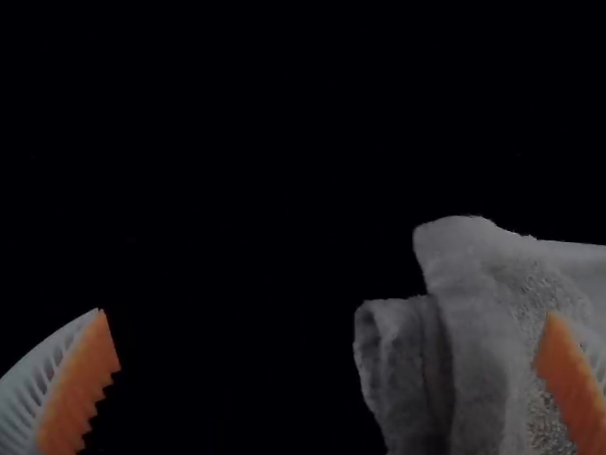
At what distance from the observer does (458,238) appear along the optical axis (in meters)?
0.189

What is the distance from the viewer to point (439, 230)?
19.3 centimetres

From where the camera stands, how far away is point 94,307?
17.4cm

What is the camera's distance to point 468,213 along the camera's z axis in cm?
20.7

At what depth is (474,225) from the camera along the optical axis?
19.3cm

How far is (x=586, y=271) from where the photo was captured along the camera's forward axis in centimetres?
18.8
